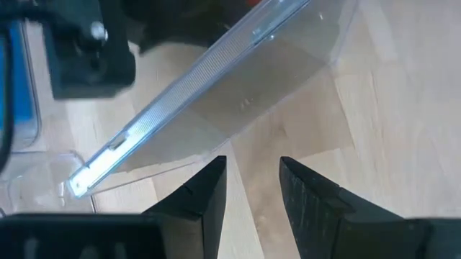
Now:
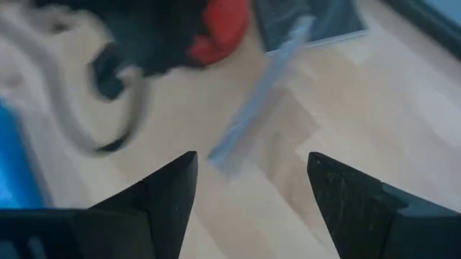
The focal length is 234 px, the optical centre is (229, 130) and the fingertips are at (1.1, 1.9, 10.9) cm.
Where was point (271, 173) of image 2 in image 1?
[248, 177]
